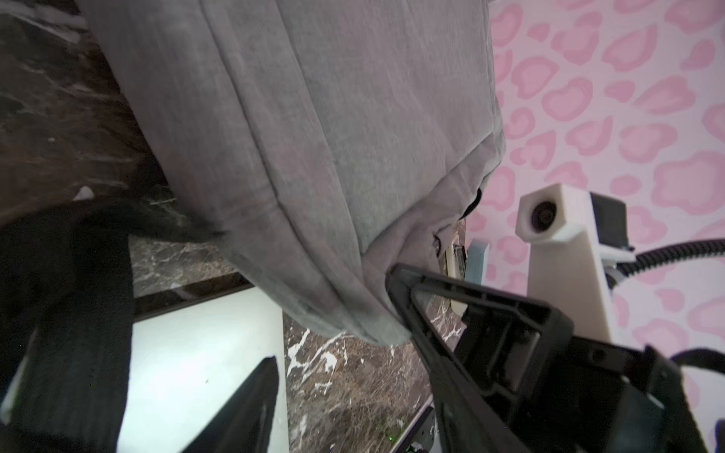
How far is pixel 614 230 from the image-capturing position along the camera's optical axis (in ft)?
0.470

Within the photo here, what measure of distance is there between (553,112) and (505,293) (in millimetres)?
539

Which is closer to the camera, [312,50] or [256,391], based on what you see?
[256,391]

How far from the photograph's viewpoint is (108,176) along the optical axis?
0.402 ft

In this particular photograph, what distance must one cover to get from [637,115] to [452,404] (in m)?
0.610

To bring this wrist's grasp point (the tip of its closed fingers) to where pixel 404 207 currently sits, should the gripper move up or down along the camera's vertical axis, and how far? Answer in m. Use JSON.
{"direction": "up", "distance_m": 0.061}

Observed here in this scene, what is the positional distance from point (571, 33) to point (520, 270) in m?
0.434

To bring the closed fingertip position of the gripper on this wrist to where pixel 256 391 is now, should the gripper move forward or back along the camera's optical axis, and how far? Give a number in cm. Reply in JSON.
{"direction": "back", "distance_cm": 2.0}

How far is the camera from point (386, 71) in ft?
0.509

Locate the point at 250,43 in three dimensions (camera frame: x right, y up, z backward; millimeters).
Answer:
(-38, 63, -93)

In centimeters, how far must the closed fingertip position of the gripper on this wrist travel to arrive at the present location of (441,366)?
3.1

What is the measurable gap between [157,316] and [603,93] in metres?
0.686

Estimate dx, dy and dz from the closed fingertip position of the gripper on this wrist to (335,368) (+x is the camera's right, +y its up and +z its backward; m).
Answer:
(-0.020, -0.086, -0.163)

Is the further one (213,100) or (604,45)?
(604,45)

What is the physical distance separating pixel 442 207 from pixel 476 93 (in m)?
0.170

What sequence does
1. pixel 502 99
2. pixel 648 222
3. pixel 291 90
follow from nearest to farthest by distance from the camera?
pixel 291 90
pixel 648 222
pixel 502 99

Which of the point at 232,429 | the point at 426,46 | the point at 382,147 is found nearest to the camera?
the point at 232,429

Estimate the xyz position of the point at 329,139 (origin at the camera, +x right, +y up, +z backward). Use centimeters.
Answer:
(-1.2, 3.8, -12.0)

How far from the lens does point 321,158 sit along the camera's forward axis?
112mm

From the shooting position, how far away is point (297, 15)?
11.0 centimetres

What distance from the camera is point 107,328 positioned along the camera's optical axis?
12.2 centimetres

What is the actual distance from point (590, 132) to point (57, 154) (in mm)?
678

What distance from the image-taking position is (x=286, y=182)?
0.311 ft

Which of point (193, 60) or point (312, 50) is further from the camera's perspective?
point (312, 50)

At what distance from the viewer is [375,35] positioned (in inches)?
5.85

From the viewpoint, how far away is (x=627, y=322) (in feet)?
1.476

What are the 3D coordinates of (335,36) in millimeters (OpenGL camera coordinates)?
(-9, 87, -125)
